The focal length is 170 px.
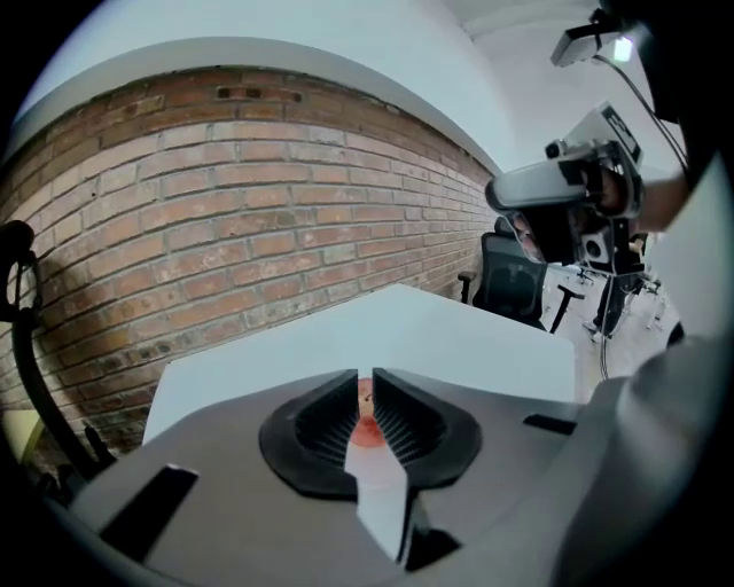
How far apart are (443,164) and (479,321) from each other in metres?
0.80

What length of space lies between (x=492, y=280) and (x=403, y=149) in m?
1.03

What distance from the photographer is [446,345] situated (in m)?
0.33

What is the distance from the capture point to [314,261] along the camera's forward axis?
1.525 feet

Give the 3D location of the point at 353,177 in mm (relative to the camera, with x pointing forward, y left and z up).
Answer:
(465, 37, 347)

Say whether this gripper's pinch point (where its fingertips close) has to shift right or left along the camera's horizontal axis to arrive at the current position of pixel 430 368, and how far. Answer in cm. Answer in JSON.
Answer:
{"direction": "right", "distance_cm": 10.7}

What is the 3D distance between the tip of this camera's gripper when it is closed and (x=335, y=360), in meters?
0.24

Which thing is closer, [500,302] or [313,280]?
[313,280]

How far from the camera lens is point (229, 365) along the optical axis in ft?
0.98

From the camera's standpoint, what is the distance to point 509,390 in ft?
0.69

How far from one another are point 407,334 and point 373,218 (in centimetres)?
38.5

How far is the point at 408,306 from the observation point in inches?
19.85

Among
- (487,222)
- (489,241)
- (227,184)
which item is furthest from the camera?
(487,222)

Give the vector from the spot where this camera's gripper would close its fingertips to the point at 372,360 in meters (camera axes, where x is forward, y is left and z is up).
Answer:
(0.208, -0.004, -0.078)

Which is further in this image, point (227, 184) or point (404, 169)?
point (404, 169)

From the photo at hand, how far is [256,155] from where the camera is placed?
0.30 m

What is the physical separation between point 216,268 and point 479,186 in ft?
5.21

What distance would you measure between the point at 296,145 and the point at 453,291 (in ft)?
3.69

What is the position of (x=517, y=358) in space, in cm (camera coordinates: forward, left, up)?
(26.2, -29.6, -13.0)

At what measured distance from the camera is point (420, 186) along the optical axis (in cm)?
64.8

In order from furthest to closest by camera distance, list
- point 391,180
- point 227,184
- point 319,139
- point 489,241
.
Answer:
point 489,241 → point 391,180 → point 319,139 → point 227,184

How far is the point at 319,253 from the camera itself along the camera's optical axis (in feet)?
1.53

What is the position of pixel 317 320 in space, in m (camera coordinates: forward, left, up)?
(0.467, 0.136, -0.079)

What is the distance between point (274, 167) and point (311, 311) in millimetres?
394

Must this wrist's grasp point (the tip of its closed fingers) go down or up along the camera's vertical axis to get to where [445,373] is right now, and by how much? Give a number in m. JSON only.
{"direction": "down", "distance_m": 0.088}

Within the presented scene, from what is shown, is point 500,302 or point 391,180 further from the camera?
point 500,302

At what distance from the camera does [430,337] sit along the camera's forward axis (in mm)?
363
